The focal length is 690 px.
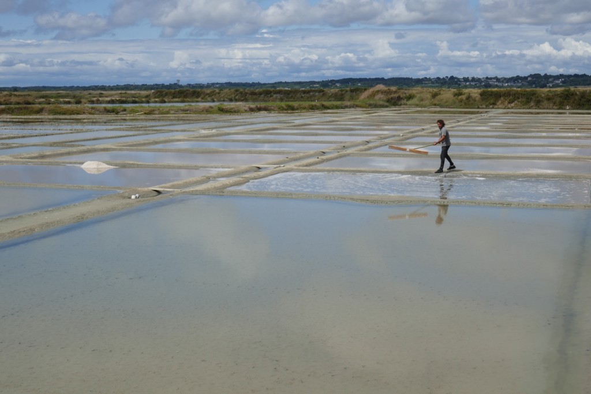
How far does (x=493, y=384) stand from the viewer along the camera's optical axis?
4535 mm

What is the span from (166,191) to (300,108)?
4668 cm

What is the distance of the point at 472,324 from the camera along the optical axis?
18.5ft

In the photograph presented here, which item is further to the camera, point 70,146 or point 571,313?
point 70,146

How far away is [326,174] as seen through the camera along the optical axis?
14.9m

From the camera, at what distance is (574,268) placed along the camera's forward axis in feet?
24.0

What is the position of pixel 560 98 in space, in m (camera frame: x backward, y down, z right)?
(-64.12, -9.14, 24.59)

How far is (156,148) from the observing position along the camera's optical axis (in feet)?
69.6

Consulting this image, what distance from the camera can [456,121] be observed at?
3866cm

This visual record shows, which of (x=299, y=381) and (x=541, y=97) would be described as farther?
(x=541, y=97)

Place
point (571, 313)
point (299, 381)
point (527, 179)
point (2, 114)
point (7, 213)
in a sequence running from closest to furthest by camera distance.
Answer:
point (299, 381)
point (571, 313)
point (7, 213)
point (527, 179)
point (2, 114)

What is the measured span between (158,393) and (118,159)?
47.3 ft

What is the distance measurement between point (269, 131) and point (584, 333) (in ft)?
82.0

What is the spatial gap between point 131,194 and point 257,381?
308 inches

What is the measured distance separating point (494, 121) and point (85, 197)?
3182 centimetres

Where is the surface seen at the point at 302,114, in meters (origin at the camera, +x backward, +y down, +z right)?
(-50.91, -6.11, 0.53)

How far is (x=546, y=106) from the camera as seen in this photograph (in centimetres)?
6412

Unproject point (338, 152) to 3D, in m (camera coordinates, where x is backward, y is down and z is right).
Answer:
(-19.58, -1.25, 1.22)

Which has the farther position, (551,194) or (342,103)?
(342,103)

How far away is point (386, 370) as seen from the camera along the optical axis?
15.6 feet

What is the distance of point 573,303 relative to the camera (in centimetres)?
620

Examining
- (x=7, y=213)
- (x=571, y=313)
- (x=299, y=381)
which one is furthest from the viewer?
(x=7, y=213)

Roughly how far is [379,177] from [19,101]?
65125 mm
